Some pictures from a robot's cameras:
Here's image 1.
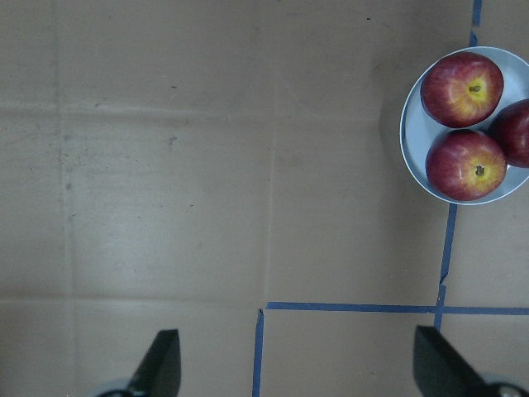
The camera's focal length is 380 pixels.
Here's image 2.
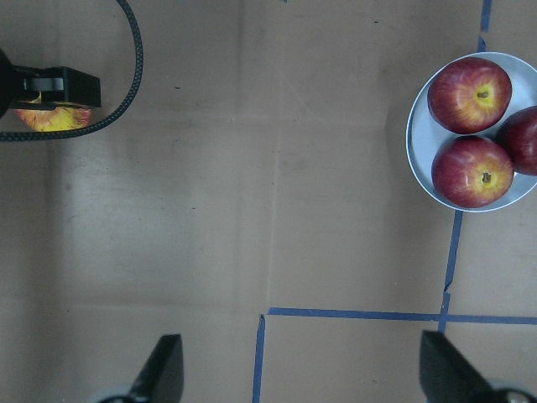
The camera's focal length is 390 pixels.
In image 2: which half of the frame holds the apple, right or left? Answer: right
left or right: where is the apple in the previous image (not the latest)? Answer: right
